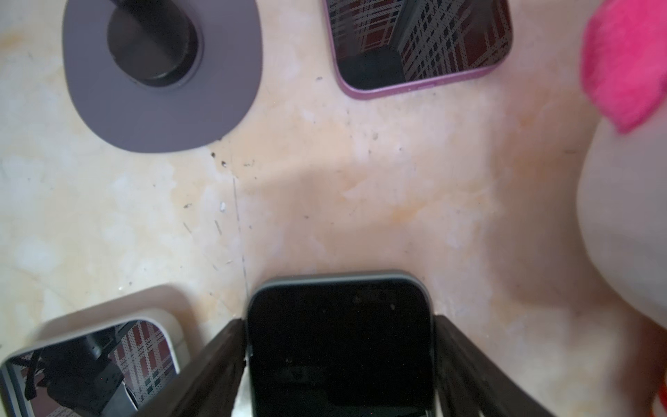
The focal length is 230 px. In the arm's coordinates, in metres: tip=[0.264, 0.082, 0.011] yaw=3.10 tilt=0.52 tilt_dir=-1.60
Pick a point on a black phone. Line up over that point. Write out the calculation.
Black phone: pixel (339, 346)
Spot straight below the gripper: (337, 338)
Error right in the picture ≈ 0.001 m
Error up in the picture ≈ -0.001 m
Picture right, in the arm's axes = (cos(yaw), sin(yaw)) = (cos(3.10), sin(3.10)) = (-0.999, 0.042)
Picture up, in the arm's axes = (-sin(yaw), cos(yaw)) = (-0.042, -0.999)
Move = error right * picture right + error up * picture up = 0.001 * (-0.999, 0.042) + (-0.001) * (-0.042, -0.999) = (-0.001, 0.001) m
Target = tip + move = (0.264, 0.082) + (-0.001, 0.001) = (0.263, 0.083) m
Distance to move = sqrt((-0.001)^2 + 0.001^2) = 0.001 m
Lined up to begin with (within 0.02 m)? 0.001 < 0.02, so yes
